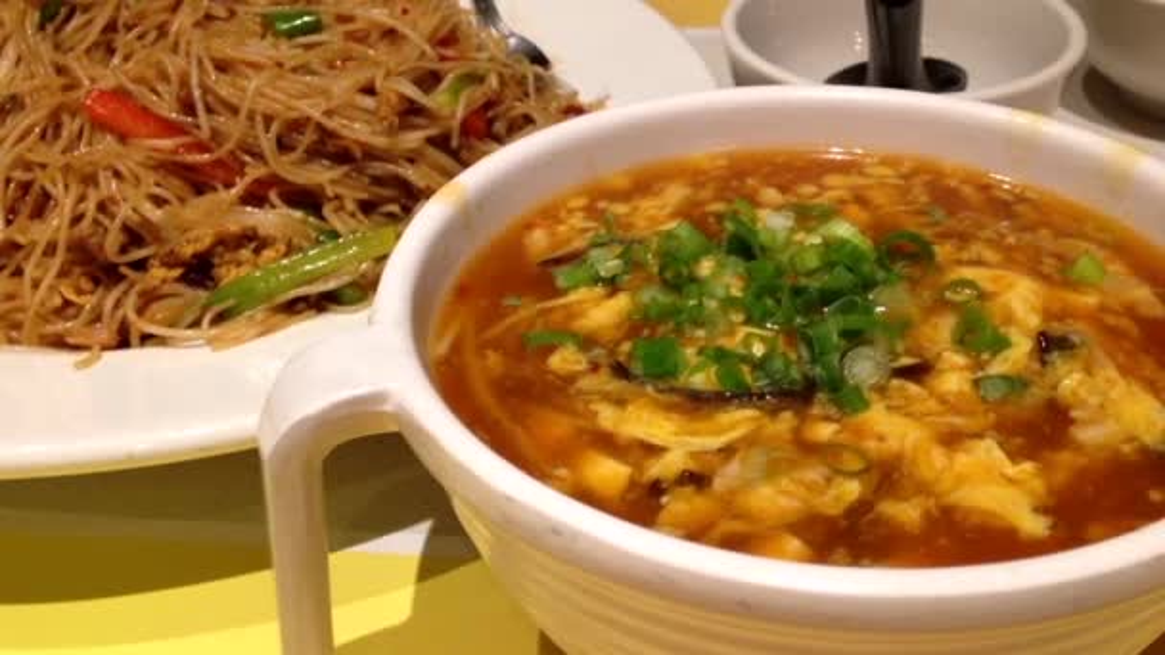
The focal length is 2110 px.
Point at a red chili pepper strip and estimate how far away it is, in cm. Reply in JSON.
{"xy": [158, 129], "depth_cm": 53.6}
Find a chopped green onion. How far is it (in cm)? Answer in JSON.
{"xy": [301, 271], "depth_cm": 49.5}
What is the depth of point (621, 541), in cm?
32.7
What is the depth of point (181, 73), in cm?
54.8
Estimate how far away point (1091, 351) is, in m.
0.372
